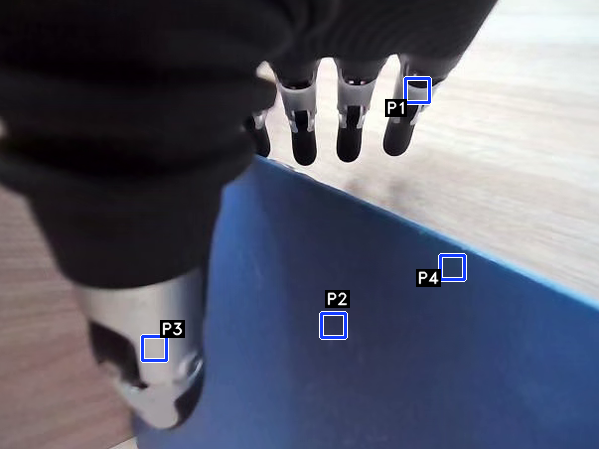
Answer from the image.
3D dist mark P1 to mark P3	0.13 m.
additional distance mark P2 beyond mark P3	0.06 m.
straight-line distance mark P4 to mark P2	0.05 m.
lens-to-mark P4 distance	0.10 m.
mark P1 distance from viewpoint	0.13 m.
